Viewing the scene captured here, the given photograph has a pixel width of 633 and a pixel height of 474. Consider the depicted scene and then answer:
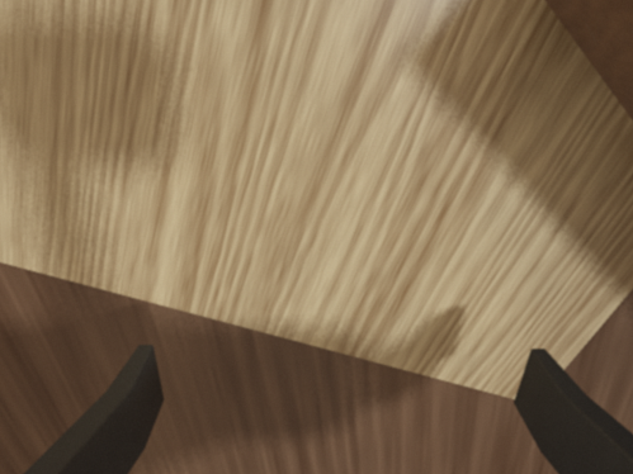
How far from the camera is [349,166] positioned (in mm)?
122

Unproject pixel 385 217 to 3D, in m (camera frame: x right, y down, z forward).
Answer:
(0.020, -0.006, 0.129)

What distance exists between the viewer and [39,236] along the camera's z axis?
129 mm

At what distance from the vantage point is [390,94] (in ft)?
0.37

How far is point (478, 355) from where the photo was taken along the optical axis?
0.505 ft

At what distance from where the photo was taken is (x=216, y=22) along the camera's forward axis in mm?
106

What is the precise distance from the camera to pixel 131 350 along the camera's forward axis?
0.15 m

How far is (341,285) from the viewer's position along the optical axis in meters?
0.14

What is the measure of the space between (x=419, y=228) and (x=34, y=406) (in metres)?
0.16

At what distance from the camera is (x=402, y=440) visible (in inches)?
6.88

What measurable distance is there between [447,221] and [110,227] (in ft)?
0.33

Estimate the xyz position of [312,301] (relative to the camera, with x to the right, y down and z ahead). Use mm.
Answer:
(-1, 21, 142)

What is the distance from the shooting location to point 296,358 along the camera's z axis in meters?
0.15

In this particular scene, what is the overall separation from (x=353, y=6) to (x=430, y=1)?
18 mm

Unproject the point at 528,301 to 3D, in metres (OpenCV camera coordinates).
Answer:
(0.070, 0.021, 0.144)
